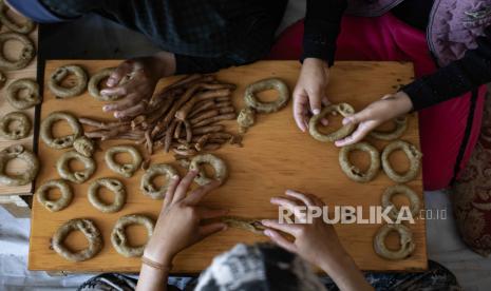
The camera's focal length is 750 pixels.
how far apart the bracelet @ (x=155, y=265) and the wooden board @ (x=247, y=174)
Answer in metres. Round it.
0.26 m
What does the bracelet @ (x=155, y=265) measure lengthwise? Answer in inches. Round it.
2 in
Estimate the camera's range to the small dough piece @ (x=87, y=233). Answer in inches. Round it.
58 in
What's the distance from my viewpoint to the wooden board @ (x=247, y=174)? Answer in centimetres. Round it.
152 cm
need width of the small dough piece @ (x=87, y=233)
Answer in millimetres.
99 mm
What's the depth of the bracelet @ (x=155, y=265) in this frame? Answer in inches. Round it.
55 in
